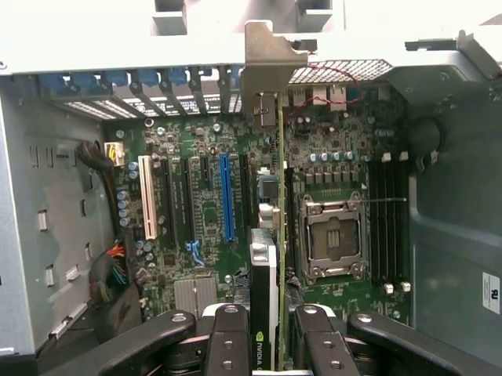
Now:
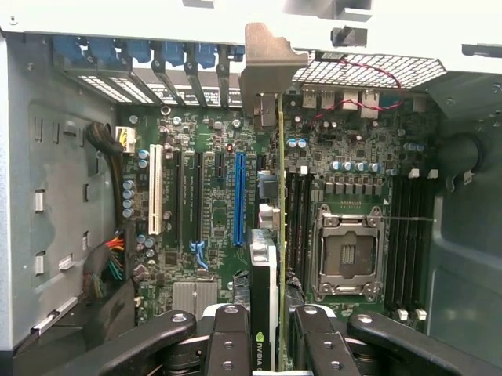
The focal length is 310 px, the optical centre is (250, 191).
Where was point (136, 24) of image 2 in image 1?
[111, 57]
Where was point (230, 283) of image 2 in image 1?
[227, 277]
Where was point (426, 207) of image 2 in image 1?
[400, 187]
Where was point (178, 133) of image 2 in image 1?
[163, 142]
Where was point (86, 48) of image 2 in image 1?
[69, 78]
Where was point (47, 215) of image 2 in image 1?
[51, 233]
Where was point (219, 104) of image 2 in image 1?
[198, 111]
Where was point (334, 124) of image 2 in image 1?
[307, 119]
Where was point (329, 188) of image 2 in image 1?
[309, 179]
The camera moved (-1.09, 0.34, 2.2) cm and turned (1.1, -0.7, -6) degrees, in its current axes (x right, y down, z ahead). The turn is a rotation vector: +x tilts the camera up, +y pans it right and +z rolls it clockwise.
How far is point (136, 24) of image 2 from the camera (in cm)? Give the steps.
Same point in image 1: (111, 57)
Lens distortion: small
Without the rotation = (111, 57) rotated by (-1.1, 0.7, 6) degrees = (131, 51)
Parallax in y = 51 - 24 = 27 px
Pixels from centre = 51 - 191 = -140 px
Depth = (focal length · move down - pixels from centre · move ahead) / parallax = (310 · 0.34 - (-140) · 2.2) / 27 = (105.4 - (-308)) / 27 = 413.4 / 27 = 15.3 cm
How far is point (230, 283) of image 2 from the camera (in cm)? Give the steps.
Same point in image 1: (227, 277)
Lens distortion: small
Without the rotation = (227, 277) rotated by (-1.1, 0.7, 6) degrees = (221, 281)
Parallax in x = 221 - 230 = -9 px, too small to triangulate
Depth by eye ≈ 31.7 cm
